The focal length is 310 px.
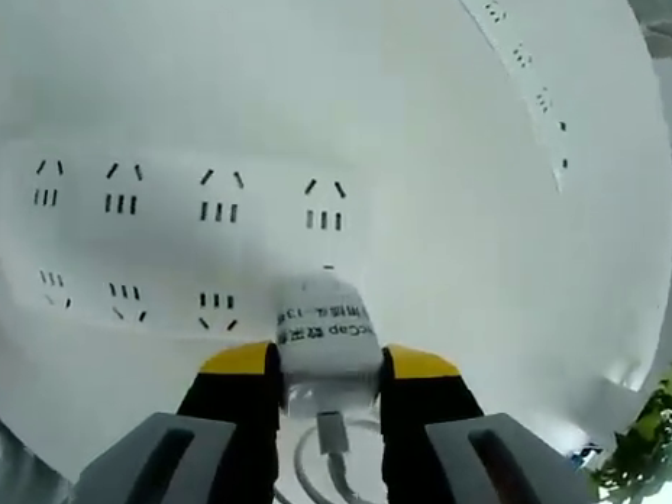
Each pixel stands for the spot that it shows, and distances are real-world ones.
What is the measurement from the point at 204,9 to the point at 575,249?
36.2 cm

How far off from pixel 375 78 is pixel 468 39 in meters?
0.084

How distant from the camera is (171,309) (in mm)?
125

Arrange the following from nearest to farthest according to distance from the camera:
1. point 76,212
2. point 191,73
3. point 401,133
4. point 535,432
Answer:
1. point 76,212
2. point 191,73
3. point 401,133
4. point 535,432

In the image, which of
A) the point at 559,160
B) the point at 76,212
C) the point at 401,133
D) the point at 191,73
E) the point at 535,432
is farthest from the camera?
the point at 535,432

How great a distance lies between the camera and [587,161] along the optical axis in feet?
0.731

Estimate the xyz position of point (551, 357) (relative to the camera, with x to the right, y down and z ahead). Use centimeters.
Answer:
(24.4, 12.9, 27.4)

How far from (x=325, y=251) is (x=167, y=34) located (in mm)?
146

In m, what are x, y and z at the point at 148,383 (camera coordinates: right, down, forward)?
(-0.117, 0.087, 0.155)

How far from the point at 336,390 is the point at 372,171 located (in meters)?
0.113

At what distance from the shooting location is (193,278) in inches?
5.11

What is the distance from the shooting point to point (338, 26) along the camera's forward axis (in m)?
0.134

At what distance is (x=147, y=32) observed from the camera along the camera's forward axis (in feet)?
0.345

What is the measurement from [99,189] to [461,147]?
201mm

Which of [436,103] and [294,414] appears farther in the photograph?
[436,103]

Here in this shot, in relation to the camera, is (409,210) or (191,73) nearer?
(191,73)

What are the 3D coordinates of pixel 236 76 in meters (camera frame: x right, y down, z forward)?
(-0.049, -0.086, 0.127)

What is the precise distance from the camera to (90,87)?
104mm

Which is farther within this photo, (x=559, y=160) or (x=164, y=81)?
(x=559, y=160)

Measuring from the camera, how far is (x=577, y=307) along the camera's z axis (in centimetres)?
27.0

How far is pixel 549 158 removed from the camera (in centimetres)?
20.2

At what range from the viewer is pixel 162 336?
12.7 centimetres

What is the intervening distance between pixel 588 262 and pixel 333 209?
304mm
